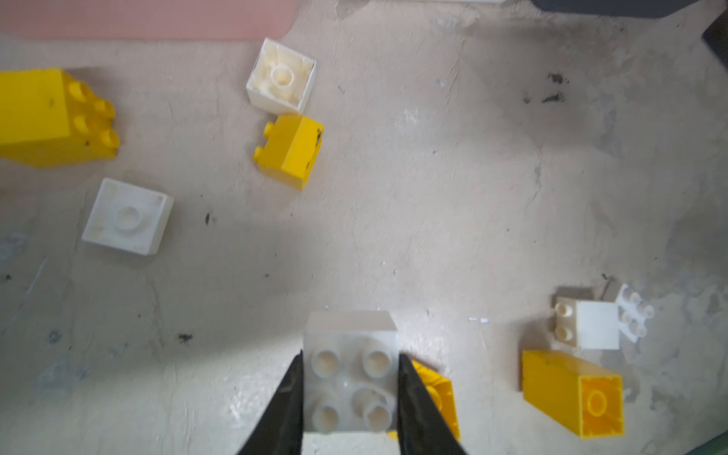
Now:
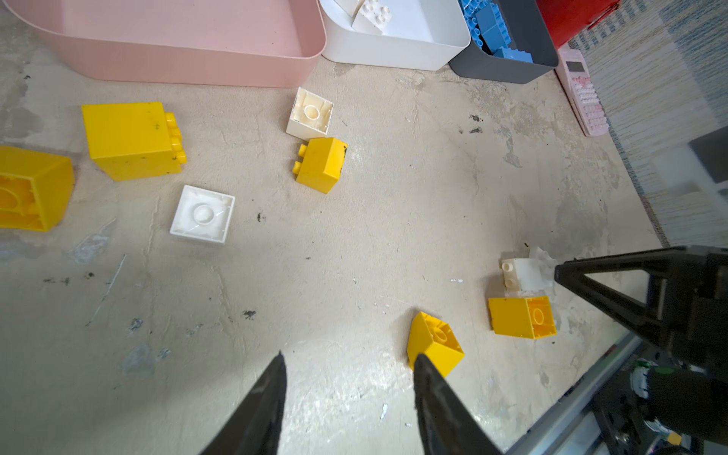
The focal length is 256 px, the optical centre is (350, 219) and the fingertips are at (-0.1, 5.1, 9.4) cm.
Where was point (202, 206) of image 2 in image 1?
[126, 207]
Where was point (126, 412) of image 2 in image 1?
[39, 431]
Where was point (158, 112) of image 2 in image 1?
[54, 82]
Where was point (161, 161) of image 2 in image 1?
[68, 148]
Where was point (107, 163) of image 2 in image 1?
[4, 151]
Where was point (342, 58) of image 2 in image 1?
out of view
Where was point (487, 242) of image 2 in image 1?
[539, 269]
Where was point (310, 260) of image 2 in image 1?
[269, 278]
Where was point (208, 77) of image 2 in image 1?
[150, 31]
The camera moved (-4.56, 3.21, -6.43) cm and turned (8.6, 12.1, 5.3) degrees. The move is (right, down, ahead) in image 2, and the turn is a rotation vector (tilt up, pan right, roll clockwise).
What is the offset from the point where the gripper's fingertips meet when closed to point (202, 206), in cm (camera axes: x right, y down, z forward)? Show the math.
Same point in image 1: (126, 207)
Lens distortion: small
Corrected for the turn = (126, 207) rotated by (-8.6, -12.1, -5.3) degrees = (5, 277)
Shift in x = 5 - 202 = -197 px
Pixels from centre = 5 - 350 = -345 px
Depth = (focal length * move right - pixels from centre * move ahead) / shift = (256 * (-4.56) - (-345) * (-6.43)) / (-197) = (-1167.36 - 2218.35) / (-197) = -3385.71 / (-197) = 17.2 cm
Right of the camera = (x - centre x) * depth / focal length = (202 - 350) * 17.2 / 256 = -9.9 cm
Down from the camera = (y - centre y) * depth / focal length = (206 - 219) * 17.2 / 256 = -0.9 cm
From the fingertips = (right, down, depth) - fingertips = (-9.9, -0.9, 17.2) - (-0.1, 5.1, 9.4) = (-9.8, -6.0, 7.8) cm
Is that point where the fingertips would close? no
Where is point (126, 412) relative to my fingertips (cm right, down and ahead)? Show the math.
Same point in image 1: (39, 431)
Lens distortion: small
Corrected for the turn = (39, 431) rotated by (-8.6, -12.1, -5.3) degrees = (-212, 681)
Shift in x = -212 - 126 = -338 px
Pixels from centre = -212 - 350 = -562 px
Depth = (focal length * move right - pixels from centre * move ahead) / shift = (256 * (-4.56) - (-562) * (-6.43)) / (-338) = (-1167.36 - 3613.66) / (-338) = -4781.02 / (-338) = 14.1 cm
Right of the camera: about -12.4 cm
Down from the camera: about 10.0 cm
From the fingertips = (right, down, depth) - fingertips = (-12.4, 10.0, 14.1) - (-0.1, 5.1, 9.4) = (-12.3, 4.9, 4.7) cm
Is that point where the fingertips would close? no
